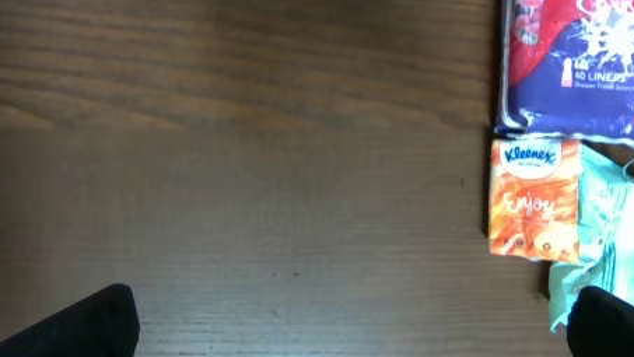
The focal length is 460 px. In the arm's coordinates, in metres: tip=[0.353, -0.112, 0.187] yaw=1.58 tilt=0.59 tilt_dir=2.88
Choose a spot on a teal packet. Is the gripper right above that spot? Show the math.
Teal packet: at (624, 203)
Where the gripper would land: (292, 238)
Offset right in the picture ≈ 0.205 m
Offset up in the picture ≈ 0.024 m
Picture right, in the arm's axes = (cos(yaw), sin(yaw)) = (cos(1.58), sin(1.58)) = (-0.009, 1.000)
Picture up, in the arm's axes = (-sin(yaw), cos(yaw)) = (-1.000, -0.009)
Move = offset right × picture right + offset up × picture up = 0.205 × (-0.009, 1.000) + 0.024 × (-1.000, -0.009) = (-0.026, 0.205) m
Target = tip + move = (0.353, -0.112) + (-0.026, 0.205) = (0.327, 0.093) m
Length of the move = √((-0.026)² + 0.205²) = 0.207 m
Lined up (within 0.02 m)? 0.207 ≥ 0.02, so no
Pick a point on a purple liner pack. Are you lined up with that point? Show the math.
Purple liner pack: at (606, 49)
Where the gripper would land: (292, 238)
Offset right in the picture ≈ 0.175 m
Offset up in the picture ≈ 0.113 m
Picture right, in the arm's axes = (cos(yaw), sin(yaw)) = (cos(1.58), sin(1.58)) = (-0.009, 1.000)
Picture up, in the arm's axes = (-sin(yaw), cos(yaw)) = (-1.000, -0.009)
Move = offset right × picture right + offset up × picture up = 0.175 × (-0.009, 1.000) + 0.113 × (-1.000, -0.009) = (-0.115, 0.174) m
Target = tip + move = (0.353, -0.112) + (-0.115, 0.174) = (0.238, 0.062) m
Length of the move = √((-0.115)² + 0.174²) = 0.209 m
Lined up (within 0.02 m)? 0.209 ≥ 0.02, so no
